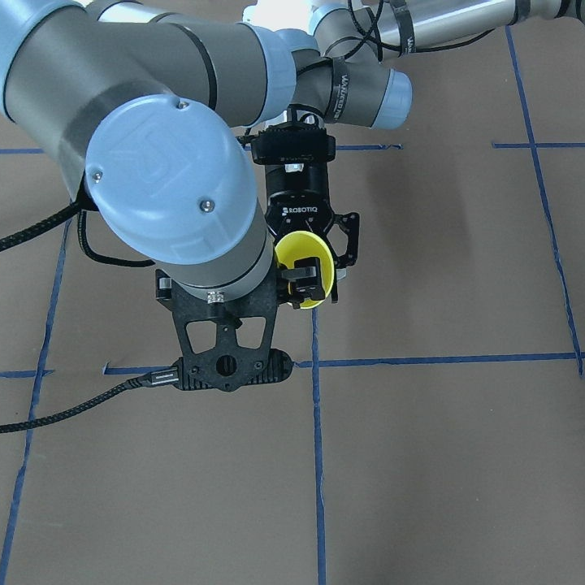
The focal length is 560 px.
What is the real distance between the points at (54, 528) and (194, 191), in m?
0.663
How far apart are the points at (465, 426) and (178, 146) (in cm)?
64.8
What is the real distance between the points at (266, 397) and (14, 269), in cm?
45.1
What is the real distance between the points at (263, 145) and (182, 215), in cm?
33.9
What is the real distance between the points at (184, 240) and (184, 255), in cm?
1.9
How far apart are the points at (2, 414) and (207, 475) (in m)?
0.303
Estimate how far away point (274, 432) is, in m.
0.790
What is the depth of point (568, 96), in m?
1.071
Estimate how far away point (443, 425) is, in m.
0.807
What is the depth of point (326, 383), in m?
0.823
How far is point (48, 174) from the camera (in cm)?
95.5
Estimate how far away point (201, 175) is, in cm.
26.5
